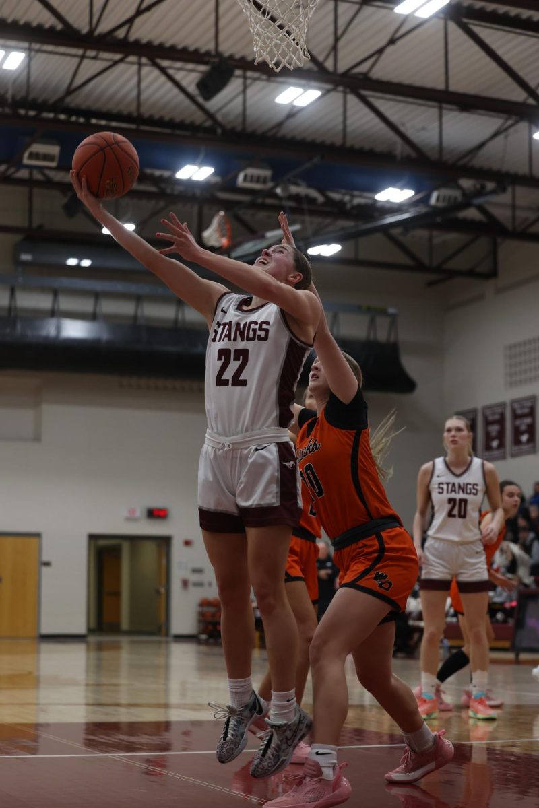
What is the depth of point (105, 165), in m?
4.52
